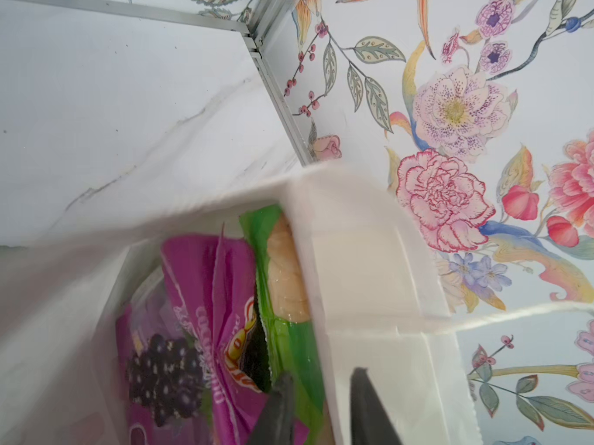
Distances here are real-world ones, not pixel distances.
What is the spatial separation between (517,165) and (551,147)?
0.038 meters

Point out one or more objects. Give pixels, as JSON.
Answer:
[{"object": "green packet", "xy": [294, 350]}, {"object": "purple grape packet", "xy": [189, 327]}]

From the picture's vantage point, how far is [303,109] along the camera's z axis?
0.569m

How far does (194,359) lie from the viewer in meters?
0.179

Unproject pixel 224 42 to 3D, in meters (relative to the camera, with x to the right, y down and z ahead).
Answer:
(-0.116, -0.278, 0.494)

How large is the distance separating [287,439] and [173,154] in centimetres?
36.8

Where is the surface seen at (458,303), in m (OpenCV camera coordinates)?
(0.258, 0.120, 0.446)

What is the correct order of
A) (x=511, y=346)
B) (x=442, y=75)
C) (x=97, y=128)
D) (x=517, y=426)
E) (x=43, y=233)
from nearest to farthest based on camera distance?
1. (x=43, y=233)
2. (x=97, y=128)
3. (x=442, y=75)
4. (x=511, y=346)
5. (x=517, y=426)

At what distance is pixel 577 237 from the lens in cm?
31.4

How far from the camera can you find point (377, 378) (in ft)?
0.314

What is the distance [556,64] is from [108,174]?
1.628 ft

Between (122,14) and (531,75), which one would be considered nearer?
(531,75)

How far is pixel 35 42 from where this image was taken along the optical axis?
34.2 centimetres

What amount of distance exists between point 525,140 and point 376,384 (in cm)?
36.7

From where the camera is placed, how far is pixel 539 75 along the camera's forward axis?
11.86 inches

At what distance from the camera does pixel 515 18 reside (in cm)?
30.3

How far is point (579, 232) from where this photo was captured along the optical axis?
312mm
